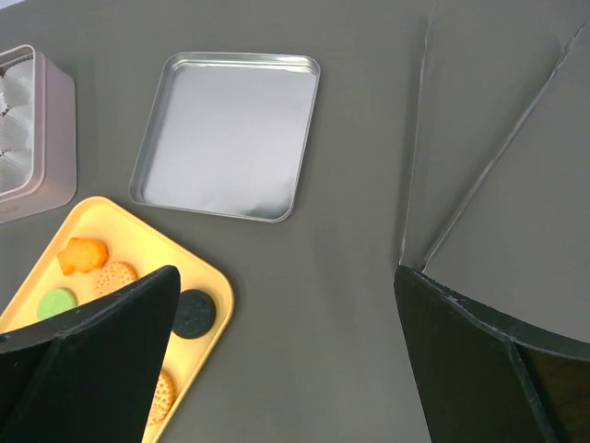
To place a caption next to the black cookie near (195, 311) outside the gap between the black cookie near (195, 311) and the gripper, should it sit to the right or left of the black cookie near (195, 311)?
[A] left
[B] right
A

Would moving the gripper right in the camera's view bring it closer to the orange cookie near (115, 276)?
[A] yes
[B] no
B

Were the photo reflected across its horizontal midline, where would the orange cookie near (115, 276) end up, left or right?
[A] left
[B] right
A

